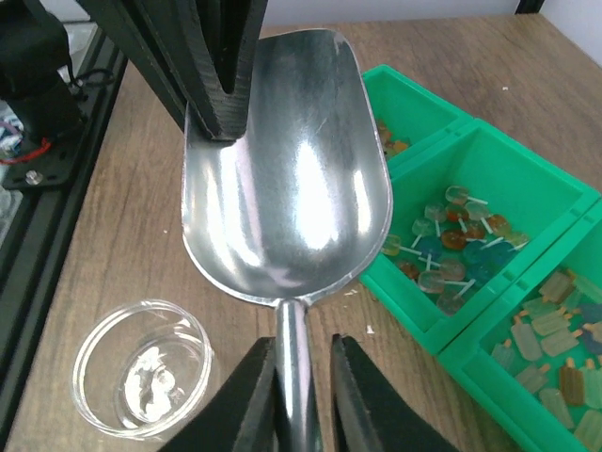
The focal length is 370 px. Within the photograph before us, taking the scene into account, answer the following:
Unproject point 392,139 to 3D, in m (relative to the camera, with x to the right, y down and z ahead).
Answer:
(0.107, -0.099, 0.420)

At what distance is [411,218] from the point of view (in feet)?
1.18

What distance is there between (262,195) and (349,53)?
6.0 centimetres

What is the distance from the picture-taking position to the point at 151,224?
369 millimetres

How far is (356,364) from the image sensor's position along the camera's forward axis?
0.244 feet

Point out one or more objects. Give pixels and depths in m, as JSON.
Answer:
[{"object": "candies", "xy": [451, 240], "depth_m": 0.344}, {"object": "green bin", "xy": [526, 158], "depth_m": 0.311}]

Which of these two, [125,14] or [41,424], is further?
[41,424]

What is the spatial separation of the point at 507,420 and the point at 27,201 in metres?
0.47

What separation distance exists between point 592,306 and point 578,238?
0.09 metres

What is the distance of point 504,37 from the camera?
0.60 meters

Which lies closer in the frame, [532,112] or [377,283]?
[377,283]

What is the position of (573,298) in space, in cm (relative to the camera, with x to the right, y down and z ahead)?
(23.3, 6.1, 30.9)

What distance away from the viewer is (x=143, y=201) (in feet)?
1.27

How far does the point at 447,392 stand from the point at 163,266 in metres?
0.26

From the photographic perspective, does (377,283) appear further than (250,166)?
Yes

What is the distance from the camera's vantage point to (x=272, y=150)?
0.13 meters

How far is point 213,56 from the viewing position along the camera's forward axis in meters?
0.14

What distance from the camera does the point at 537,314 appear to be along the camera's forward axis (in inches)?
11.90
